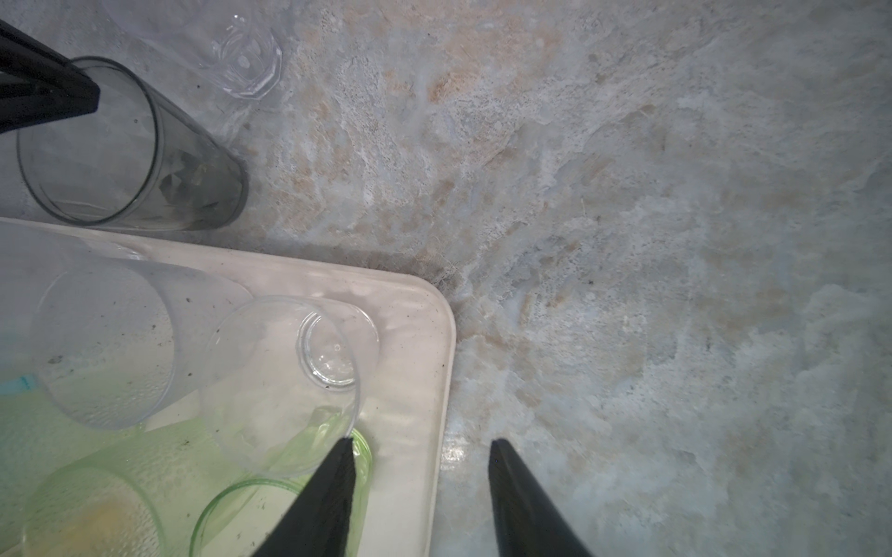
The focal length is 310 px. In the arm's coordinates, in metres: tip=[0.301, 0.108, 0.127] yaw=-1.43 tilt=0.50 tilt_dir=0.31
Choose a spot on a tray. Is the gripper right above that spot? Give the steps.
Tray: pixel (401, 422)
Going straight down, the gripper lands at: (435, 363)
Gap right in the picture ≈ -0.022 m
Gap up in the picture ≈ -0.037 m
Picture right, in the arm's axes = (cos(yaw), sin(yaw)) = (cos(-1.43), sin(-1.43)) = (0.140, -0.990)
Picture up, in the arm's axes = (-sin(yaw), cos(yaw)) = (0.990, 0.140)
Move = gap right × picture right + gap up × picture up = -0.022 × (0.140, -0.990) + (-0.037) × (0.990, 0.140) = (-0.040, 0.017) m
New position = tip + move = (0.301, 0.108) + (-0.040, 0.017) = (0.261, 0.125) m
Distance to move = √((-0.040)² + 0.017²) = 0.043 m
Lined up (within 0.02 m)? 0.043 ≥ 0.02, so no
